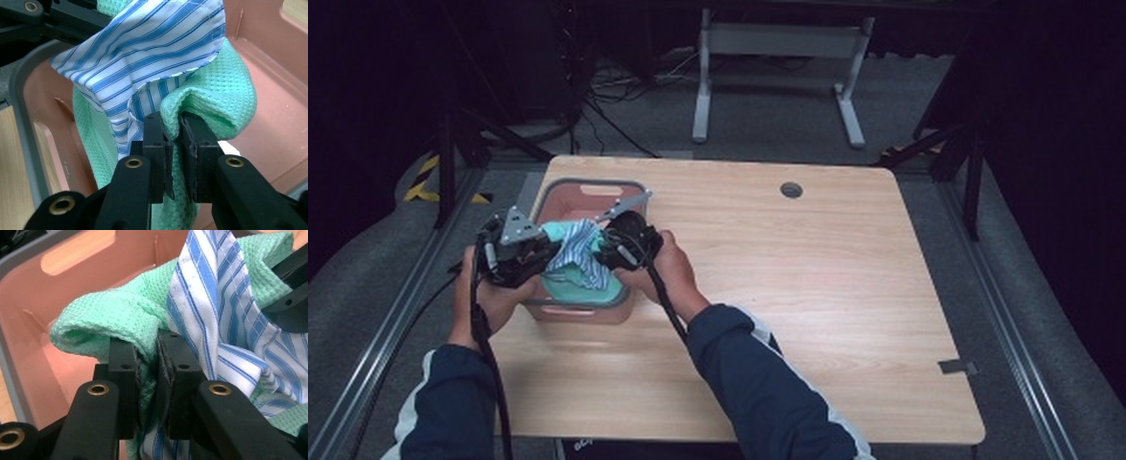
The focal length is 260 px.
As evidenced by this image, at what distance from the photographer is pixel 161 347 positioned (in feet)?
0.321

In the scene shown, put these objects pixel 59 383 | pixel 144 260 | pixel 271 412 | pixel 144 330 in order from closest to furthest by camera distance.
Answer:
pixel 144 330 < pixel 271 412 < pixel 59 383 < pixel 144 260

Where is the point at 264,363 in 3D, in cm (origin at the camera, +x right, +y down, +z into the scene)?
(4.2, 0.7, 10.3)

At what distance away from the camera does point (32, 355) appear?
0.704 ft

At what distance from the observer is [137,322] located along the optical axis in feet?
0.330

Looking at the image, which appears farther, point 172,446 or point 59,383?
point 59,383

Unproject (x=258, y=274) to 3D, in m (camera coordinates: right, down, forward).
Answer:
(0.048, -0.032, 0.125)

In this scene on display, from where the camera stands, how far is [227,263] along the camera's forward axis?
12.1 cm

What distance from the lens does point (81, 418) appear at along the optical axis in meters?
0.062

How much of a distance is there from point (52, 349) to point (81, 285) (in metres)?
0.077

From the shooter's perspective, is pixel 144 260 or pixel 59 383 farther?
pixel 144 260

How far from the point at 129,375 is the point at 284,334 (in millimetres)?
83

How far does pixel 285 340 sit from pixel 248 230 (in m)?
0.102

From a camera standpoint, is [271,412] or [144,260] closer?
[271,412]

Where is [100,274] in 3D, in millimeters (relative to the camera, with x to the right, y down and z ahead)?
(-60, -77, 278)

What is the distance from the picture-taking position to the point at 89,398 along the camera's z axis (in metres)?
0.070

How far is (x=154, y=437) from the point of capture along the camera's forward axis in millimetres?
94

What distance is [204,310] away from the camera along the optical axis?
97mm

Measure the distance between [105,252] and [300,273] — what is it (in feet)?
0.640

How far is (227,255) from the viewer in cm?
11.6

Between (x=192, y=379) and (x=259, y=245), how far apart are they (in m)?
0.085

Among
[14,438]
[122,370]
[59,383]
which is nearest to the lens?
[14,438]

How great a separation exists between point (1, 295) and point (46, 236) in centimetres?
6.9
